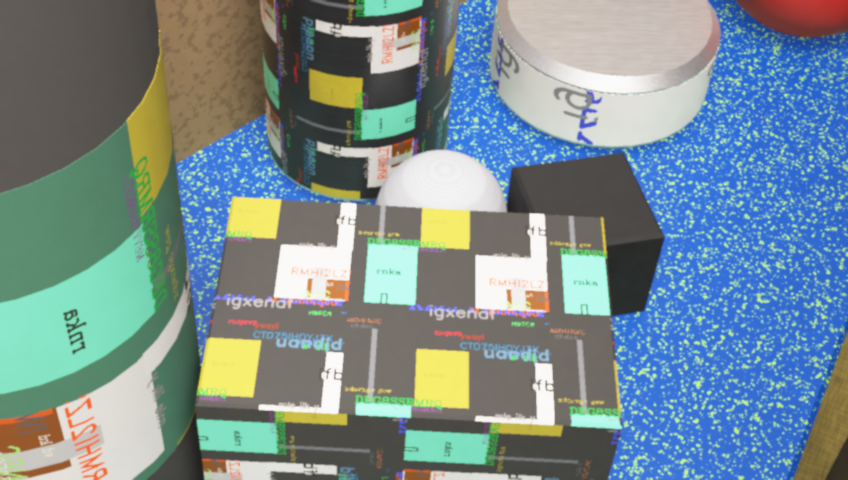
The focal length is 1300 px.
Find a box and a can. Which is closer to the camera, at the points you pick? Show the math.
Box: at (408, 346), depth ≈ 34.1 cm
Can: at (604, 66), depth ≈ 46.4 cm
Depths: 34.1 < 46.4
Closer: box
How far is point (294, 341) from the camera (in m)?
0.340
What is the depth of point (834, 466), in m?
1.296
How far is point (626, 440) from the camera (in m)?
0.398
